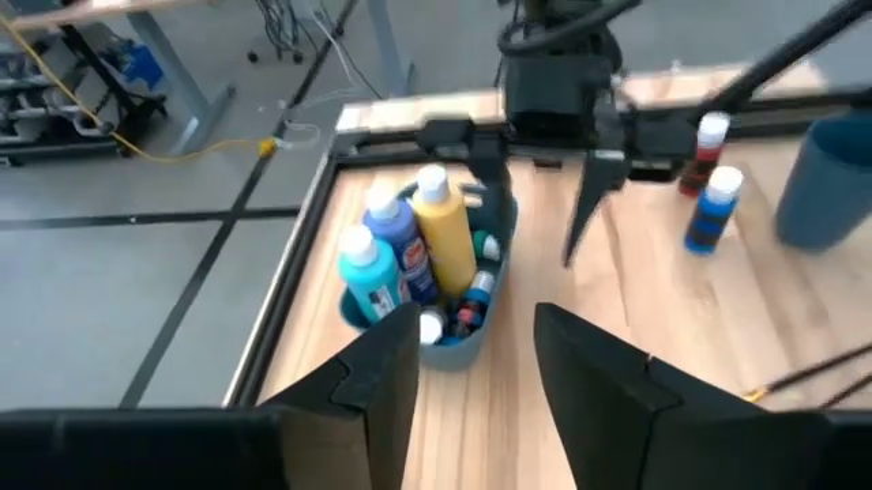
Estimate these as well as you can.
(1) What horizontal direction, left or right, takes the paint bottle seen at (715, 204) to the light blue bottle seen at (371, 274) in this picture?
Solution: Left.
(2) Someone wants to drag the yellow bottle seen at (438, 199) to the paint bottle seen at (715, 204). Do they drag it right or left in the picture?
Solution: Right.
(3) Looking at the picture, is the yellow bottle seen at (438, 199) down or up from the light blue bottle seen at (371, 274)? Just say which.
Solution: Up.
